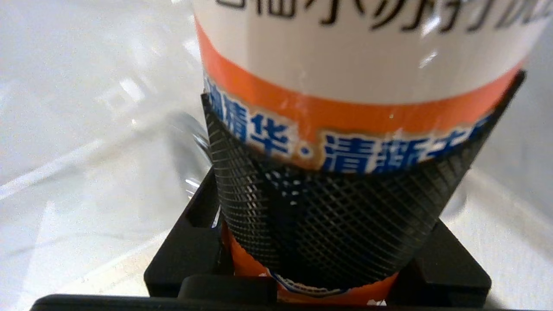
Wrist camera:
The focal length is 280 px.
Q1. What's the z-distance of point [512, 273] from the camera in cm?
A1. About 39.8 cm

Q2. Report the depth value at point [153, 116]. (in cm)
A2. About 43.5 cm

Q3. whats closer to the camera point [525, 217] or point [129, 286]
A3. Point [525, 217]

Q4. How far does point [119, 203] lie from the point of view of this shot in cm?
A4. About 46.6 cm

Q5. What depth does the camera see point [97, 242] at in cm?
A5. About 49.2 cm

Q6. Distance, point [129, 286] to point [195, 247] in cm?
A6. About 57.6 cm

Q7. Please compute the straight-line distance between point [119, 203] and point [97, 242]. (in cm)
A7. About 9.4 cm

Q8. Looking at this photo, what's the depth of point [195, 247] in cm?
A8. About 8.2 cm

